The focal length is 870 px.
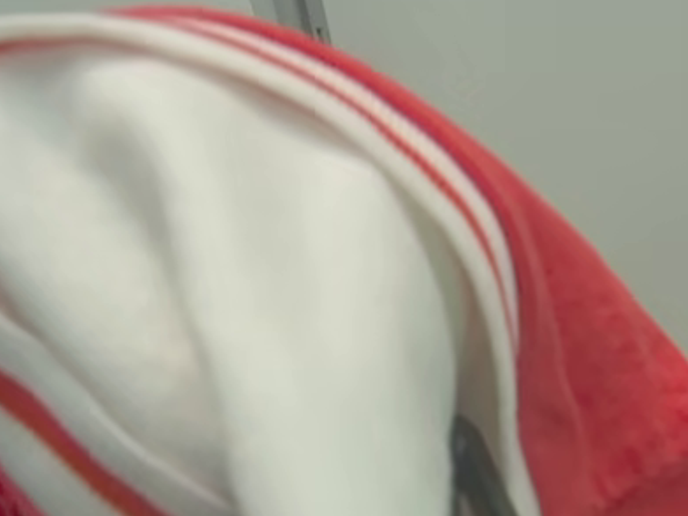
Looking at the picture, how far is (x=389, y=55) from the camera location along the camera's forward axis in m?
0.96

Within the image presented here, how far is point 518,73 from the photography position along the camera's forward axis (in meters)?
0.86

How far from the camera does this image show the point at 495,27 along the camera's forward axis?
33.93 inches

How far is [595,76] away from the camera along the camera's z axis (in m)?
0.81

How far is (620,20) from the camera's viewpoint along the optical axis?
77.6cm
